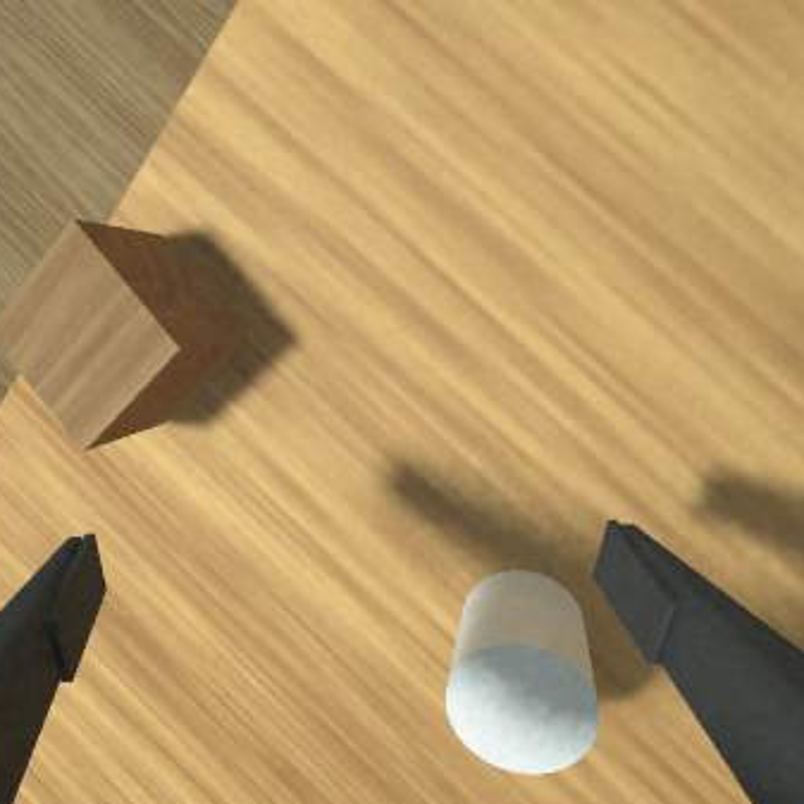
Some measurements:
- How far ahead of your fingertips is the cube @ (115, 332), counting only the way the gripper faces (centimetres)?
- Roughly 5.6 cm.
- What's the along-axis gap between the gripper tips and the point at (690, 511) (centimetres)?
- Roughly 3.5 cm.
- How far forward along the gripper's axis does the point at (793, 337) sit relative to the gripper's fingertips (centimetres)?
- Roughly 4.1 cm.
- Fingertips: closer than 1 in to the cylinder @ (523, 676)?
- No.
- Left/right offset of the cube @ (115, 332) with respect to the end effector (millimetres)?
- Left 50 mm.
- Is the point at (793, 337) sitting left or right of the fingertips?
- Right.
